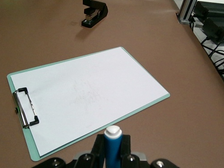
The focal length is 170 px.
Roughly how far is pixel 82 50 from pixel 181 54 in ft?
1.02

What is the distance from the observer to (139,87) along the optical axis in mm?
415

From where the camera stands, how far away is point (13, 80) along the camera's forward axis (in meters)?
0.39

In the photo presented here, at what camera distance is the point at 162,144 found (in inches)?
12.54

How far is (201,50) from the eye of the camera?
0.58m

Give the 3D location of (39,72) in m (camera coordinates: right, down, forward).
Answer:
(-0.169, -0.026, 0.419)

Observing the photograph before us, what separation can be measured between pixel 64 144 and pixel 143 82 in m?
0.23

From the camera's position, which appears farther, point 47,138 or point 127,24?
point 127,24

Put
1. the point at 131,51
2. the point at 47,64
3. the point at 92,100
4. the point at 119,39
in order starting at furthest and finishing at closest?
1. the point at 119,39
2. the point at 131,51
3. the point at 47,64
4. the point at 92,100

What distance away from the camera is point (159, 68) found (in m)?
0.48

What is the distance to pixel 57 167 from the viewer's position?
0.361 ft

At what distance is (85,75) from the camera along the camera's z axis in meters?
0.43

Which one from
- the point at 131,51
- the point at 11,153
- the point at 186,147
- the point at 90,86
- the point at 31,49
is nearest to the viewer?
the point at 11,153

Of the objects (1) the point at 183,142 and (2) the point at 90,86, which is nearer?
(1) the point at 183,142

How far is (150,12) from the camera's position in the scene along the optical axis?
0.76 meters

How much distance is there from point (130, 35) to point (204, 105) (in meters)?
0.33

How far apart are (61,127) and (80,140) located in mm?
45

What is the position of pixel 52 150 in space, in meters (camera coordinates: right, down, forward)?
(-0.097, 0.108, 0.292)

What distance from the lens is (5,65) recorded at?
1.406 feet

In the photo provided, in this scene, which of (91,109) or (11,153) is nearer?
(11,153)

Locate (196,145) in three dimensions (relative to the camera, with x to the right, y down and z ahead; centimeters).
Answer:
(16.3, 11.9, 32.2)

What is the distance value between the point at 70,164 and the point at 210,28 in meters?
0.73

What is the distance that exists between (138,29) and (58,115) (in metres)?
0.44
